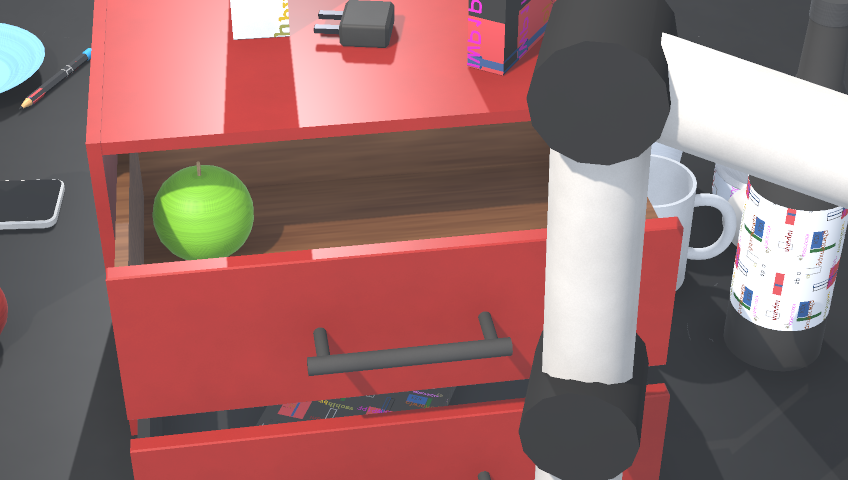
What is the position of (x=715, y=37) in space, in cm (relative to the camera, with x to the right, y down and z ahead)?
(31.6, -21.9, 156.5)

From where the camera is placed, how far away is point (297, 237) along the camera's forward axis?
1.032m

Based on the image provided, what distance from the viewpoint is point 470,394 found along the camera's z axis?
1.076 m

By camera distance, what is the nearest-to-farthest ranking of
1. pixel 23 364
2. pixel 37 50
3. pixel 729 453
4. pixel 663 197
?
pixel 729 453
pixel 23 364
pixel 663 197
pixel 37 50

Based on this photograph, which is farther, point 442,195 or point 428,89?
point 442,195

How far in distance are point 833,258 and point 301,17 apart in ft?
1.408

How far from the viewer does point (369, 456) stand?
2.979ft

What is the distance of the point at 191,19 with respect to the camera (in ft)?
3.453

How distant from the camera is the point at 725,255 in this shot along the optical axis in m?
1.240

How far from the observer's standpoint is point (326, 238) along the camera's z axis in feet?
3.384

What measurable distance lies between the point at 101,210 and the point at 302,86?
0.514 feet

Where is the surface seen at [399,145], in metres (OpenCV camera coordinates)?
(-0.018, -0.071, 1.085)

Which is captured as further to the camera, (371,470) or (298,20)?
(298,20)

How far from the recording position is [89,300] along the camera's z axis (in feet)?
3.895

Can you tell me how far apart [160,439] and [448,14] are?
382mm

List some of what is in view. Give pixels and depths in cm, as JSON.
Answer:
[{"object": "bottle", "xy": [790, 236], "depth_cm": 104.5}, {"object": "charger", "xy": [360, 23], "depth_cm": 100.9}]

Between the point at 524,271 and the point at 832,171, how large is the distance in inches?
9.97

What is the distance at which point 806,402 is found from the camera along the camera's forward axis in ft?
3.569
